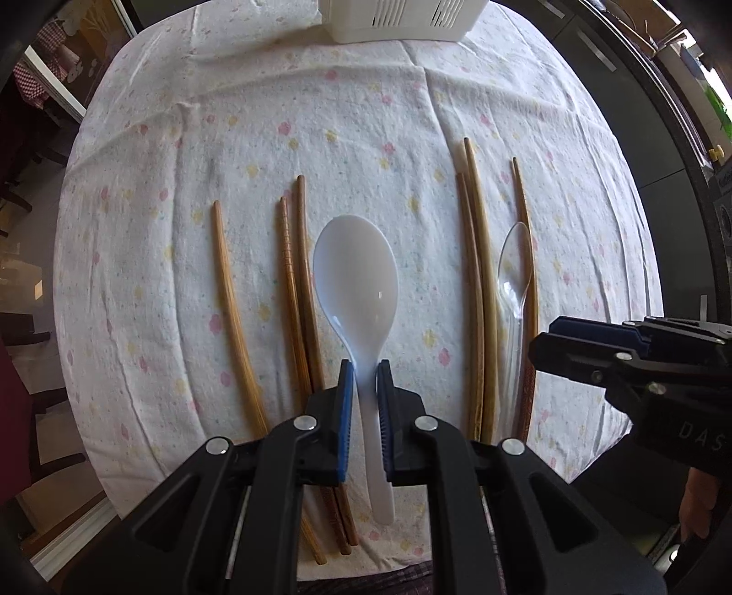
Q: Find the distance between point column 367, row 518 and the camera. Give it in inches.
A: Roughly 5.5 inches.
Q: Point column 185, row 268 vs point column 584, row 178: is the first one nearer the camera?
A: Yes.
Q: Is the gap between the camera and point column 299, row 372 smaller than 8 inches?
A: Yes.
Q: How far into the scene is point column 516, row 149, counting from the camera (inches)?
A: Close to 6.7 inches.
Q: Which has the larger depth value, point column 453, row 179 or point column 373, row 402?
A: Point column 453, row 179 is the farther one.
